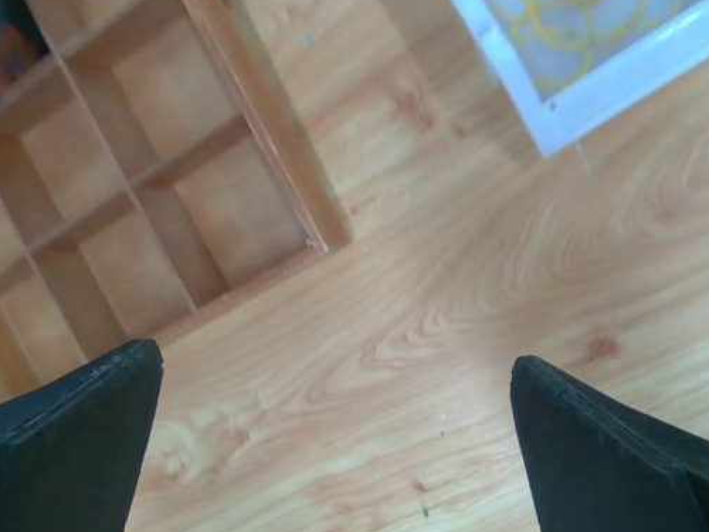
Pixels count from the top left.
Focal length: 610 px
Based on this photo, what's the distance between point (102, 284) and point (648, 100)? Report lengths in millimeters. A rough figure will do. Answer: 349
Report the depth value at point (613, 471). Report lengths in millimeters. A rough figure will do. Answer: 94
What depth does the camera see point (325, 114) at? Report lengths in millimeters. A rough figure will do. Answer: 374
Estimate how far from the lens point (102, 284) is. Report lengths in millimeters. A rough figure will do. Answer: 410
